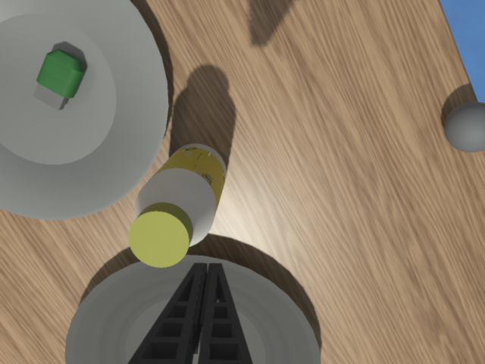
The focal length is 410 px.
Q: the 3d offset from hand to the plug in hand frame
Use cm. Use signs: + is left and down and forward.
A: 11.4, -6.6, 15.7
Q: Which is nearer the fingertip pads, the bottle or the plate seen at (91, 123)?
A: bottle
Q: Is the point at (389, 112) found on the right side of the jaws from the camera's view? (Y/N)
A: Y.
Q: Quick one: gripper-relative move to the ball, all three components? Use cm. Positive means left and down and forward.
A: -16.3, -3.5, 13.2
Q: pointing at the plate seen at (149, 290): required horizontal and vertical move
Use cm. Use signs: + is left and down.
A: 6.3, 10.5
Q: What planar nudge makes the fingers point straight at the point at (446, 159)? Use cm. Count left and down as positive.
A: -16.8, -0.6
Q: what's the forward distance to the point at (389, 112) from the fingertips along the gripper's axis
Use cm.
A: 16.5
